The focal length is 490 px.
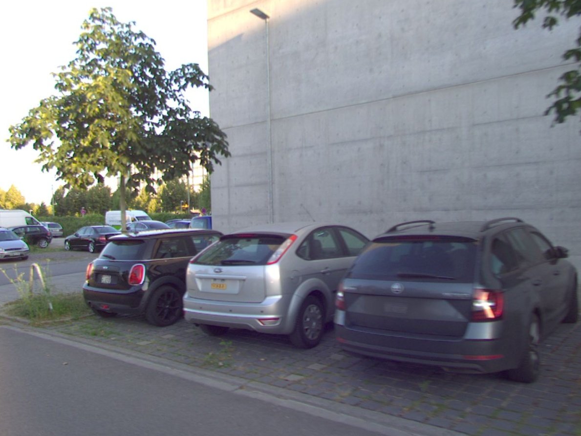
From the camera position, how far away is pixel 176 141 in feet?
32.8

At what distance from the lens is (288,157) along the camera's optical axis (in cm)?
1386

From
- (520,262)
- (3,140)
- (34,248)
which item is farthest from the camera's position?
(34,248)

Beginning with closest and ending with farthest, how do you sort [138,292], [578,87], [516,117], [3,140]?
[578,87]
[138,292]
[3,140]
[516,117]

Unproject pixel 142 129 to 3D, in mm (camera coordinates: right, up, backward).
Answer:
(-2650, 1534, -8720)

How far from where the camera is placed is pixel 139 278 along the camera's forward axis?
7.17m

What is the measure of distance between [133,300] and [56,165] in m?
3.29

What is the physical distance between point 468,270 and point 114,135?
7213mm

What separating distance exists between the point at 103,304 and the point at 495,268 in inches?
227

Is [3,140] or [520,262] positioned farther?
[3,140]

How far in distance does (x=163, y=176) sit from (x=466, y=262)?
6.57 meters

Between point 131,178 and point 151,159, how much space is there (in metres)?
0.85

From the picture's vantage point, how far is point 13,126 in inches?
358

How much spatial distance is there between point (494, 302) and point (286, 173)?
10.4m

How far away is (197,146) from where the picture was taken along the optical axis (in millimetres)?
10155

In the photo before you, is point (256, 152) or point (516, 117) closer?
point (516, 117)

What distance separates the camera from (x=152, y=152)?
9.27 metres

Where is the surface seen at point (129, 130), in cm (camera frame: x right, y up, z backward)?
(-306, 161, -925)

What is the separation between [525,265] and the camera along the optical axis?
4.51 meters

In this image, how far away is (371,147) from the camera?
12.3 m

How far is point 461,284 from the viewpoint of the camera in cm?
391

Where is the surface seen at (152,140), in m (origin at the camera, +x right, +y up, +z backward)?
(-2.62, 1.43, -9.21)
